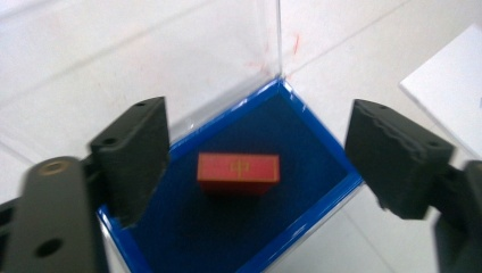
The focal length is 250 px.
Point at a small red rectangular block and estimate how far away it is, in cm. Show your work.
Position in the image: (239, 172)
Edge pixels: (197, 170), (278, 175)
Size in the image = sqrt((278 - 197)^2 + (175 - 170)^2) = 81 px
Actual size ≈ 3.3 cm
Depth = focal length * actual size / size in the image = 250 * 3.3 / 81 = 10.2 cm
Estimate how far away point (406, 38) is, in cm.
20.4
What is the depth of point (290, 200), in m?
0.137
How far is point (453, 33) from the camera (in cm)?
20.9
